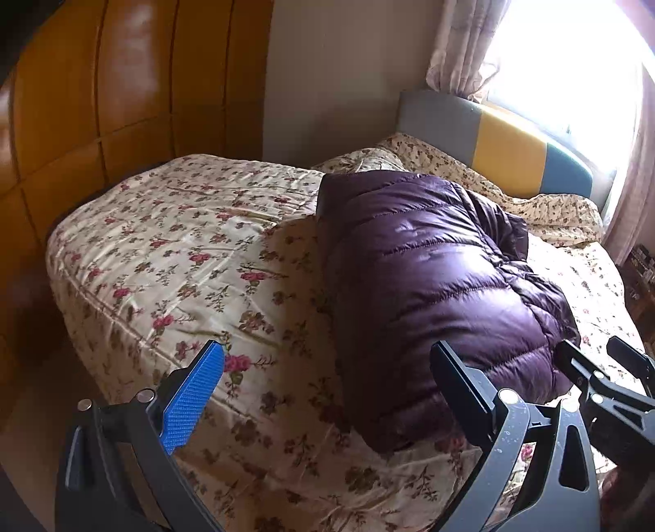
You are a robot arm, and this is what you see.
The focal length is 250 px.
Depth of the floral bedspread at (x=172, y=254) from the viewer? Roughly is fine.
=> 30 cm
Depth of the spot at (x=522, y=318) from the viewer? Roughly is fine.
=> 13 cm
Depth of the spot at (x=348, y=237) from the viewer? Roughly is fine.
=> 23 cm
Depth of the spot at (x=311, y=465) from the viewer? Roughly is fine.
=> 15 cm
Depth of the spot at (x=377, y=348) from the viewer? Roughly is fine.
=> 14 cm
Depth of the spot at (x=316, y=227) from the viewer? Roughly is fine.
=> 34 cm
